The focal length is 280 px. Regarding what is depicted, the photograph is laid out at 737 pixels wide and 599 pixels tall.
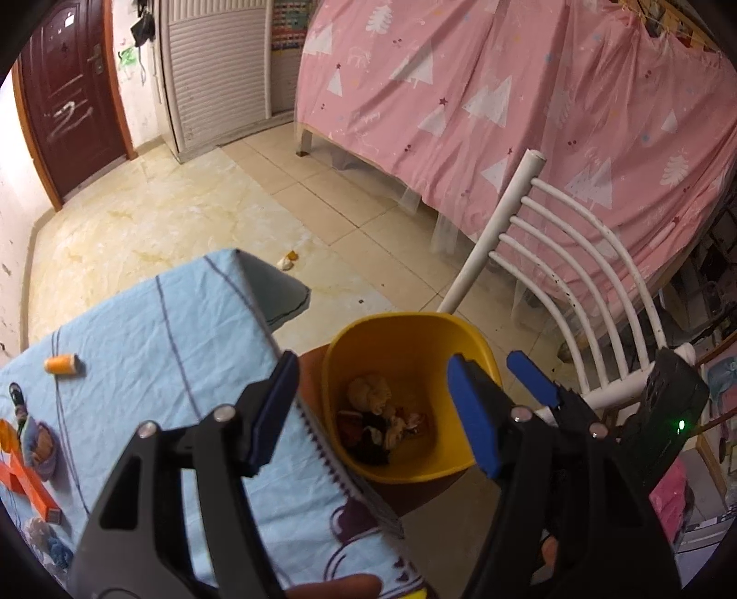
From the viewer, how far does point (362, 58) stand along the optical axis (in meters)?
1.003

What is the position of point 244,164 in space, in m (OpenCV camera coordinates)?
(-0.827, -0.818, 1.569)

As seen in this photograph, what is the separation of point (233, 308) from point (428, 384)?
1.280 feet

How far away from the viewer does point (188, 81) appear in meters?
1.116

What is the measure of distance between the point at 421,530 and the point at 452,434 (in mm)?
596

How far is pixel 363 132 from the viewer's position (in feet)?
4.069

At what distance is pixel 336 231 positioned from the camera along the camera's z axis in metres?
1.342

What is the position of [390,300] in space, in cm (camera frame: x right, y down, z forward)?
(7.3, 3.7, 117.2)

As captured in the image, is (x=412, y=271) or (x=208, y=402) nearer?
(x=208, y=402)

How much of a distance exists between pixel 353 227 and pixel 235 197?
0.697 meters

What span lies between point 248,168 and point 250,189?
9.15 inches

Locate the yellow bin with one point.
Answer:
(406, 472)

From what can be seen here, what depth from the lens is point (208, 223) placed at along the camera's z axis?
49.22 inches

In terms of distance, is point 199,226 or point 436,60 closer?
point 436,60

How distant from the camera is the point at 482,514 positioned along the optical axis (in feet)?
2.293

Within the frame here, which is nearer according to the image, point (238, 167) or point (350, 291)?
point (350, 291)

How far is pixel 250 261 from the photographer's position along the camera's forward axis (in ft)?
0.967

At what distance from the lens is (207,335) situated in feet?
0.661
